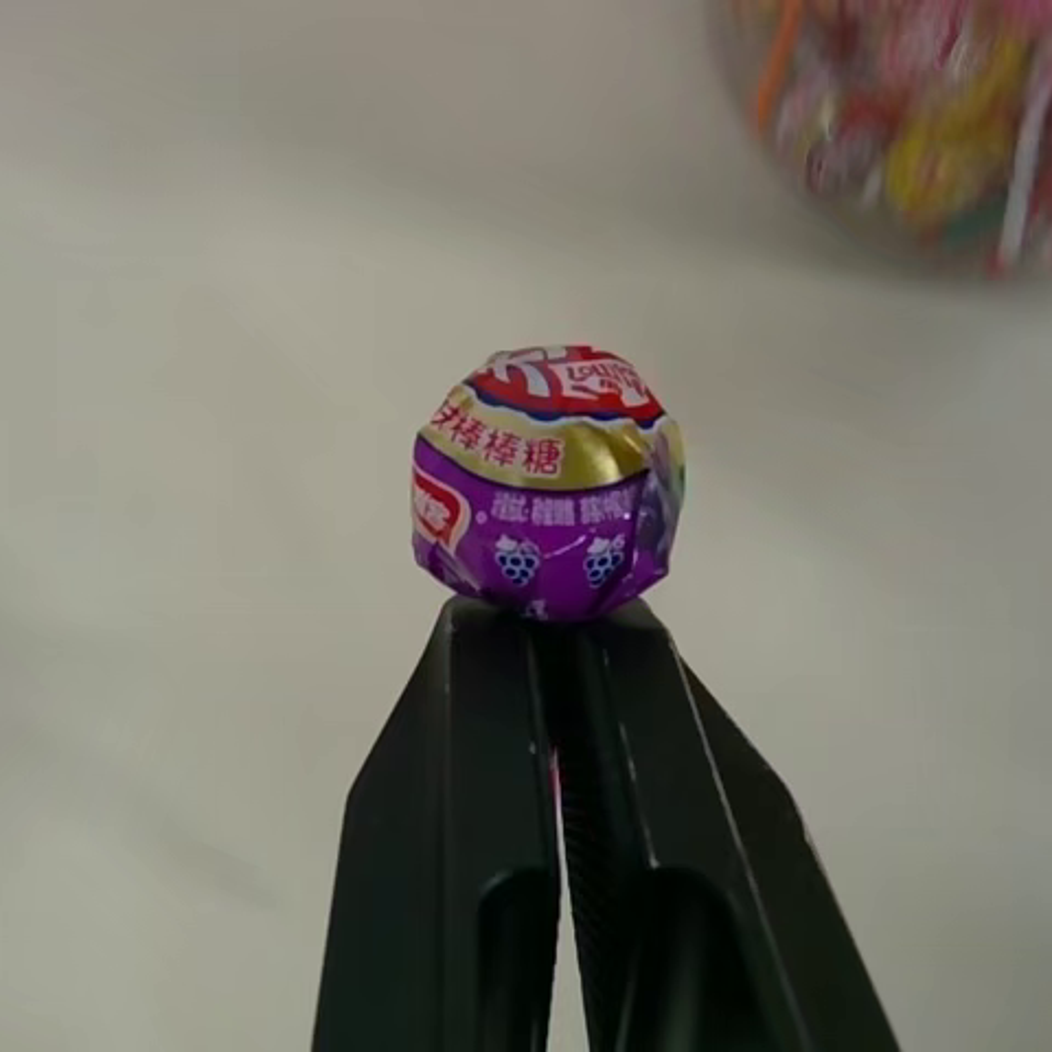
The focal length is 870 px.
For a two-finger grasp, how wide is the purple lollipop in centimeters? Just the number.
2.7
